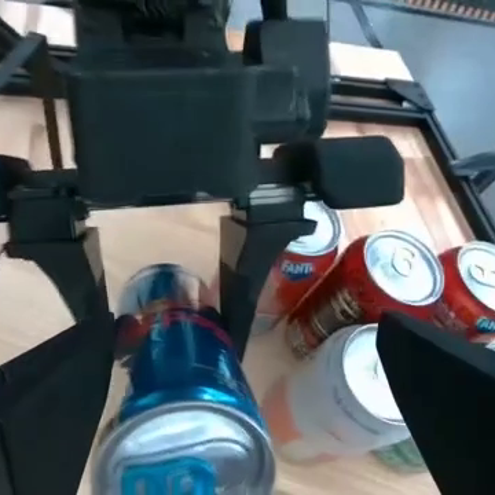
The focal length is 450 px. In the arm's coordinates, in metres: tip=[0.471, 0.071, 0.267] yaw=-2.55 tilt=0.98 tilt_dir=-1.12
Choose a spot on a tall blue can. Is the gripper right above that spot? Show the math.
Tall blue can: pixel (187, 442)
Going straight down, the gripper lands at: (150, 479)
Gap right in the picture ≈ -0.012 m (as if seen from straight overhead; perspective puts the point's pixel right of the landing spot)
Gap up in the picture ≈ -0.023 m (as if seen from straight overhead; perspective puts the point's pixel above the landing spot)
Picture right, in the arm's axes = (cos(yaw), sin(yaw)) = (cos(-2.55), sin(-2.55)) = (-0.830, -0.558)
Picture up, in the arm's axes = (-sin(yaw), cos(yaw)) = (0.558, -0.830)
Move = gap right × picture right + gap up × picture up = -0.012 × (-0.830, -0.558) + (-0.023) × (0.558, -0.830) = (-0.003, 0.026) m
New position = tip + move = (0.471, 0.071) + (-0.003, 0.026) = (0.468, 0.097) m
Distance to move = √((-0.003)² + 0.026²) = 0.026 m
Lined up (within 0.02 m)? 0.026 ≥ 0.02, so no
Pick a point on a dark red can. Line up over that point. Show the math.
Dark red can: pixel (385, 277)
Going straight down, the gripper lands at: (150, 479)
Gap right in the picture ≈ 0.121 m
Gap up in the picture ≈ 0.094 m
Picture right, in the arm's axes = (cos(yaw), sin(yaw)) = (cos(-2.55), sin(-2.55)) = (-0.830, -0.558)
Picture up, in the arm's axes = (-sin(yaw), cos(yaw)) = (0.558, -0.830)
Move = gap right × picture right + gap up × picture up = 0.121 × (-0.830, -0.558) + 0.094 × (0.558, -0.830) = (-0.048, -0.146) m
New position = tip + move = (0.471, 0.071) + (-0.048, -0.146) = (0.423, -0.075) m
Distance to move = √((-0.048)² + (-0.146)²) = 0.154 m
Lined up before moving (within 0.02 m)? 0.154 ≥ 0.02, so no
